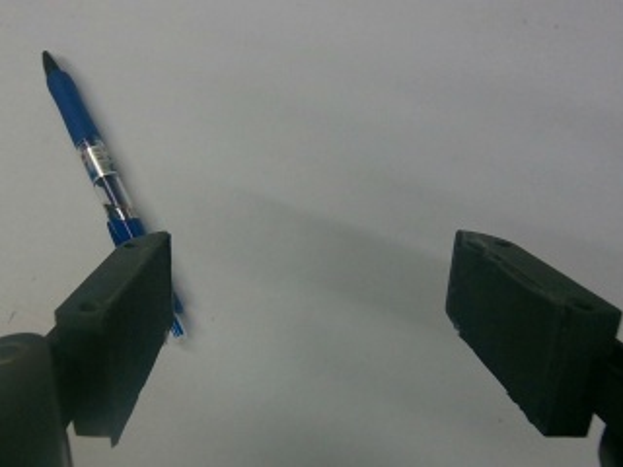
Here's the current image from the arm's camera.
Query: the depth at the pen at x=88, y=156 (millimetres)?
Result: 174 millimetres
Query: What is the depth value of pixel x=378, y=417 (millimetres)?
Result: 160 millimetres
Query: Depth estimate for pixel x=331, y=32, please. (in millimetres)
Result: 187 millimetres
Query: please estimate depth for pixel x=228, y=431
(in millimetres)
Result: 162 millimetres
Query: Estimate the camera's range to pixel x=156, y=292. (in millimetres)
Result: 90 millimetres
Query: Checking: how far is pixel x=407, y=298 from my camera right now (millimetres)?
Result: 166 millimetres
Query: depth of pixel x=294, y=308
(in millimetres)
Result: 168 millimetres
Query: Find the depth of pixel x=522, y=76. (in millimetres)
Result: 178 millimetres
